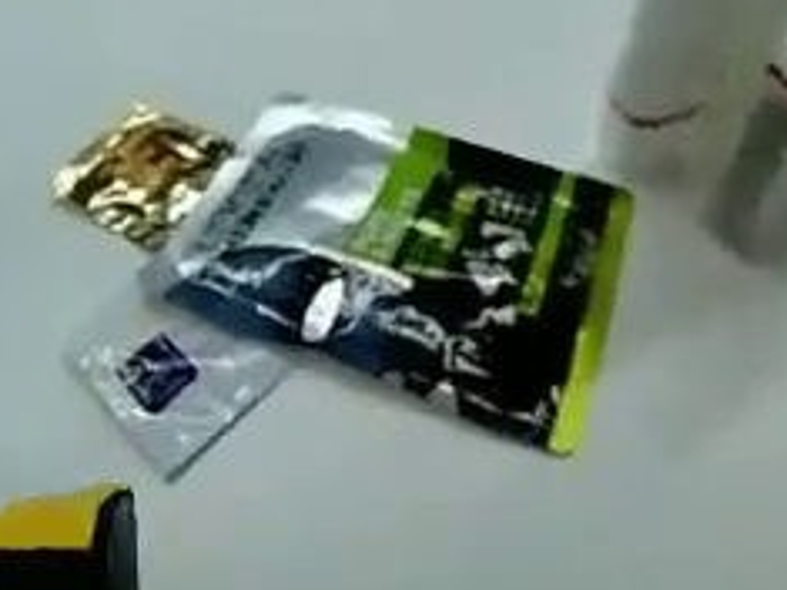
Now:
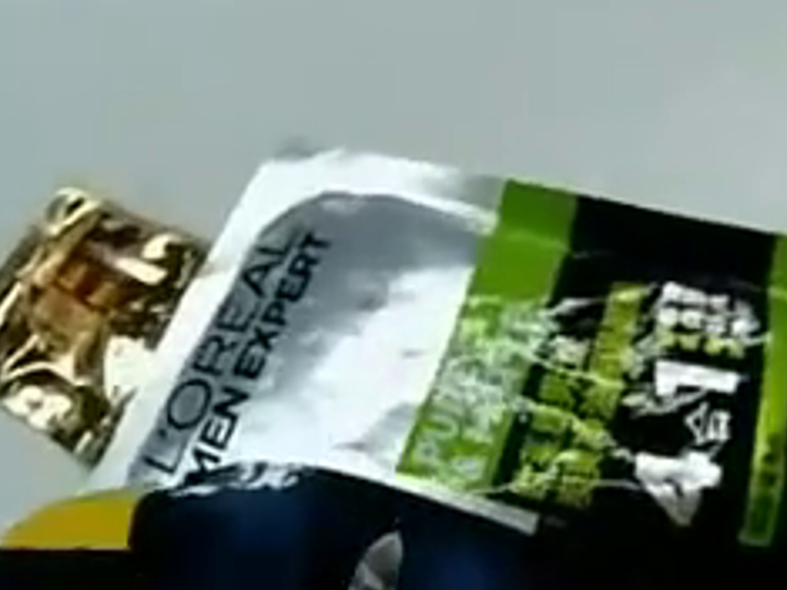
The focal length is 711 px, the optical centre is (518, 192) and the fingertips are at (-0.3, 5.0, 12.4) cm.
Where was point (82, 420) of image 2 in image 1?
[149, 228]
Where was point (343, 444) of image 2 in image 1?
[313, 238]
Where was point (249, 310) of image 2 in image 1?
[262, 177]
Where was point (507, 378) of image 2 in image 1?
[404, 220]
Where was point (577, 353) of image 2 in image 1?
[441, 213]
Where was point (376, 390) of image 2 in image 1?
[334, 216]
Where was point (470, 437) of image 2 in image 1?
[382, 242]
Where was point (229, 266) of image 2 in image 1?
[249, 155]
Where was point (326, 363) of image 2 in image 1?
[308, 202]
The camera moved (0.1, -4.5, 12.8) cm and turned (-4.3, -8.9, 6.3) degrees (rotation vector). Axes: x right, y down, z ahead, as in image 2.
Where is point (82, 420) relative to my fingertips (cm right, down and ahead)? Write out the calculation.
Match in image 1: (149, 228)
Lens distortion: too large to triangulate
Depth by eye: about 13.4 cm
Right of the camera: about -10.0 cm
Down from the camera: about 5.2 cm
From the fingertips = (right, down, depth) - fingertips = (-10.0, 5.2, 13.4) - (-0.3, 5.0, 12.4) = (-9.7, 0.2, 1.0) cm
Between the fingers? no
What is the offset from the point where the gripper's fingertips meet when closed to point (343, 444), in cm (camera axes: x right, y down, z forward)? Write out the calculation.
Match in image 1: (313, 238)
Lens distortion: significant, but it mostly cancels in the depth
Without the rotation = (313, 238) rotated by (4.3, 8.9, -6.3) degrees = (432, 199)
Parallax in y = 199 - 444 = -245 px
Pixels from centre = 199 - 192 = 7 px
Depth = (focal length * move down - pixels from centre * move ahead) / parallax = (711 * (-4.5) - 7 * 12.8) / (-245) = (-3199.5 - 89.6) / (-245) = -3289.1 / (-245) = 13.4 cm
Right of the camera: about -3.5 cm
Down from the camera: about 5.1 cm
From the fingertips = (right, down, depth) - fingertips = (-3.5, 5.1, 13.4) - (-0.3, 5.0, 12.4) = (-3.2, 0.1, 1.0) cm
Between the fingers? maybe
